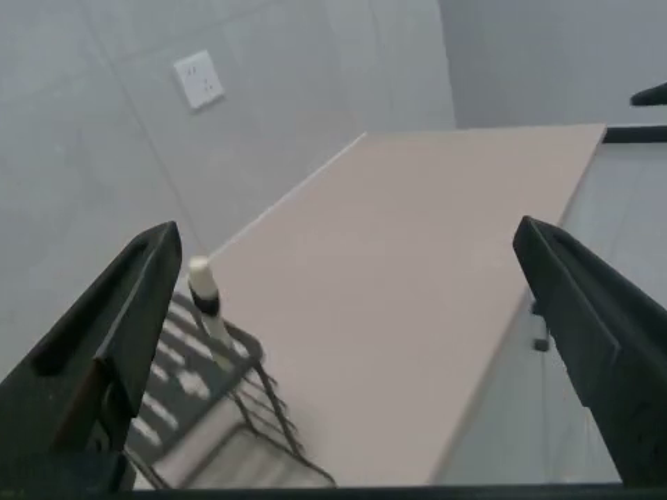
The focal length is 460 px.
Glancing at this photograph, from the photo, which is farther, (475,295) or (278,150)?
(278,150)

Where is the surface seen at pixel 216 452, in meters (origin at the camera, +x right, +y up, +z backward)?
(-0.137, -0.236, -0.518)

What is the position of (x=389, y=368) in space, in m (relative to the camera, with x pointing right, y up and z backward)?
(0.071, -0.151, -0.577)

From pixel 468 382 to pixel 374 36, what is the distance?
1.110 m

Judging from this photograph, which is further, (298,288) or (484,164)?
(484,164)

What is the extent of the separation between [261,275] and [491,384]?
1.483 feet

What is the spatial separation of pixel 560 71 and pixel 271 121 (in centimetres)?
155.2

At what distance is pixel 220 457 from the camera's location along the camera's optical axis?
20.04 inches

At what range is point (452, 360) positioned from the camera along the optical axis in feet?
1.860

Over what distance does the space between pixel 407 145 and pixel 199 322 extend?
0.958 meters

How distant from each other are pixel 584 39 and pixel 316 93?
4.610ft

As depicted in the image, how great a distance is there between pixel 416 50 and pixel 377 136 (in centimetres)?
42.6

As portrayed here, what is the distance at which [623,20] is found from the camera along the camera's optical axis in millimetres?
1837

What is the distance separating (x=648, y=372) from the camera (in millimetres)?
79

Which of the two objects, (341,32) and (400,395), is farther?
(341,32)

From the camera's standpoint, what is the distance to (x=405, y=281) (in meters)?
0.734

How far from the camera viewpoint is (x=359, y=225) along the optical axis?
0.926m

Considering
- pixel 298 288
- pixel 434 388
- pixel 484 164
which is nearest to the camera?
pixel 434 388

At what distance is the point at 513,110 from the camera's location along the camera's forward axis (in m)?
2.092

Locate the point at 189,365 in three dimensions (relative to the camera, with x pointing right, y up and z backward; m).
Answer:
(-0.108, -0.087, -0.334)

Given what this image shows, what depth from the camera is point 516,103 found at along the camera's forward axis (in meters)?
2.075

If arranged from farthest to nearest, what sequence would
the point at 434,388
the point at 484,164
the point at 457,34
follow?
the point at 457,34 > the point at 484,164 > the point at 434,388

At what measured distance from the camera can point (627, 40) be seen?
1.887 meters
